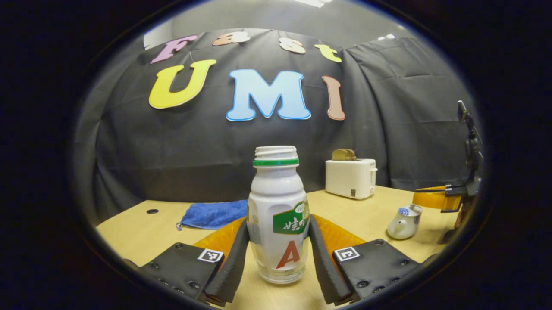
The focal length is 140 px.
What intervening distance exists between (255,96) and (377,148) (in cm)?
89.3

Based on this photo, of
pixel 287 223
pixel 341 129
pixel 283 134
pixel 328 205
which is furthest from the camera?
pixel 341 129

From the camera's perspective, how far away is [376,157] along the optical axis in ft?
2.735

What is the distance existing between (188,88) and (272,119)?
0.424 m

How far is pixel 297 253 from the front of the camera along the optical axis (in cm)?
9.7

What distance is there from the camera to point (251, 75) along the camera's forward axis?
55.2 cm

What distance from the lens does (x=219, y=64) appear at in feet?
1.633

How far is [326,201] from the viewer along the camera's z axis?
551 millimetres

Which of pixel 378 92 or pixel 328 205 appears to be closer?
pixel 328 205

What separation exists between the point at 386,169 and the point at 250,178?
989 millimetres

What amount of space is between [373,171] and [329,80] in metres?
0.707

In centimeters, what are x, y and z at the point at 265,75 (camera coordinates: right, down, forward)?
(-6.7, -46.6, 58.2)

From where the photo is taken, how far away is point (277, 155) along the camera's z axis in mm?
104

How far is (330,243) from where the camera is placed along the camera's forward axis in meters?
0.076

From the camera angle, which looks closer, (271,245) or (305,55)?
(271,245)

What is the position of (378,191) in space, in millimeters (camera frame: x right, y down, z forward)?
(508, 197, 555)

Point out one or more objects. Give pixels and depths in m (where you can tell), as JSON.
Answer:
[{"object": "water bottle", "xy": [278, 215]}, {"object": "wooden table", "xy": [371, 215], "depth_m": 0.340}, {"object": "small teapot", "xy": [404, 222]}, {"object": "white toaster", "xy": [350, 177], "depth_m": 0.529}, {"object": "blue towel", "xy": [213, 214], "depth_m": 0.355}]

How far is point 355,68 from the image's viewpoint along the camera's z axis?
89.3 cm
